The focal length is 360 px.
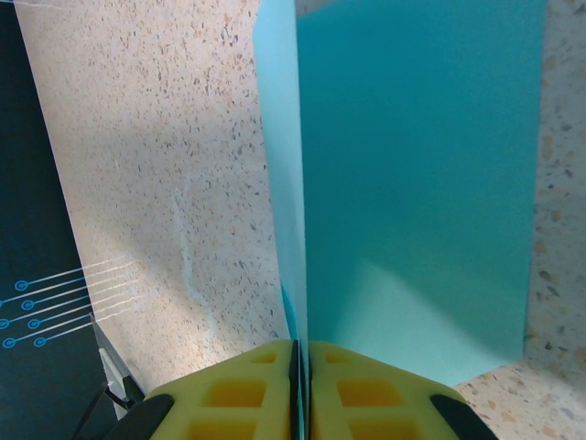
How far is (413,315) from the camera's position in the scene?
10.6 cm

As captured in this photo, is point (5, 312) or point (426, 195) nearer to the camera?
point (426, 195)

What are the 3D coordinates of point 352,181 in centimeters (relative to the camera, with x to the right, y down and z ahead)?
(1.7, -1.3, 10.6)

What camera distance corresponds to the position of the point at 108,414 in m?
0.681

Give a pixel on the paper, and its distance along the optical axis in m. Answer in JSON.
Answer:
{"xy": [412, 183], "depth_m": 0.094}

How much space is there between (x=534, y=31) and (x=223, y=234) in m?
0.155

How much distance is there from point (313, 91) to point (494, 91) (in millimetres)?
49

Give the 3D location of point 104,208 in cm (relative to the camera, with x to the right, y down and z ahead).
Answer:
(-20.4, -1.6, 38.3)

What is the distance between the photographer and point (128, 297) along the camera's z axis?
1.304ft

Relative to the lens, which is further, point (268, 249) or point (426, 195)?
point (268, 249)

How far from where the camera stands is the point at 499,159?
0.079m

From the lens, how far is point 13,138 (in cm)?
54.5

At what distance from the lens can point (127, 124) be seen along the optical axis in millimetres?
264

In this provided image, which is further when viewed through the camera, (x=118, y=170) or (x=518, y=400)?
(x=118, y=170)

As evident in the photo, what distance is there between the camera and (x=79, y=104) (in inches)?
14.19

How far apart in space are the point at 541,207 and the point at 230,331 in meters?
0.180

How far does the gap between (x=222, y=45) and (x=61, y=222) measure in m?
0.585

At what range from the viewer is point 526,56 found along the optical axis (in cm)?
7.2
